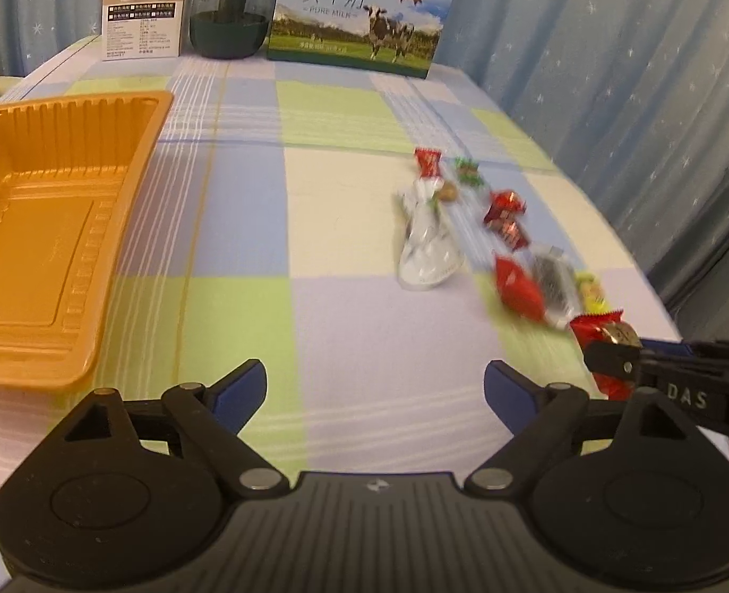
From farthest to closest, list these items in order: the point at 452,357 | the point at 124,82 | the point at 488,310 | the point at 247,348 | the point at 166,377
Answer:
the point at 124,82 → the point at 488,310 → the point at 452,357 → the point at 247,348 → the point at 166,377

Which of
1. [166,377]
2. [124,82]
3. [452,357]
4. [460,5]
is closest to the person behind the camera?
[166,377]

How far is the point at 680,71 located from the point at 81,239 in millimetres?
1213

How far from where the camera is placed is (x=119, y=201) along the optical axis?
0.189 metres

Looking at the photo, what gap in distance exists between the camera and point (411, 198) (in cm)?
35.1

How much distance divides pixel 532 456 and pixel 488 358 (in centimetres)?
20.7

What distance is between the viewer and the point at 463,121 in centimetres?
51.1

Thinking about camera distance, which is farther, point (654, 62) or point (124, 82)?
point (654, 62)

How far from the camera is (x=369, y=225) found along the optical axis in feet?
1.064

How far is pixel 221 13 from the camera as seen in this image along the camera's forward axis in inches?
17.76

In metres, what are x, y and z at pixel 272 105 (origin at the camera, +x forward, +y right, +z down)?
(0.422, -0.111, -0.224)

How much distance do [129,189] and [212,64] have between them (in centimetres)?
40.1

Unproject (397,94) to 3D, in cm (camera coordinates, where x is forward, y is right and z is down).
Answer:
(52.5, 4.8, -29.3)

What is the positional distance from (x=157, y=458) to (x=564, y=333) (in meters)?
0.309

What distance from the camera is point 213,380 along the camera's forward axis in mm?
209

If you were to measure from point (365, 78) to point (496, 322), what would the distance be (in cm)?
44.7

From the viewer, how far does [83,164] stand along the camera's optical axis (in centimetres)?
28.0

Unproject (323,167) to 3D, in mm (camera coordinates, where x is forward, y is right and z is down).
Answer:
(362, -40, -122)

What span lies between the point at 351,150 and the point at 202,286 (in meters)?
0.227

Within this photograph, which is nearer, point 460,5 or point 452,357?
point 452,357

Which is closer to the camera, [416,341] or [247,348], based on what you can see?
[247,348]

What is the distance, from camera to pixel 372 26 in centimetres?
51.3

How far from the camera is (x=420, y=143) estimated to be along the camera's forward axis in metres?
0.435
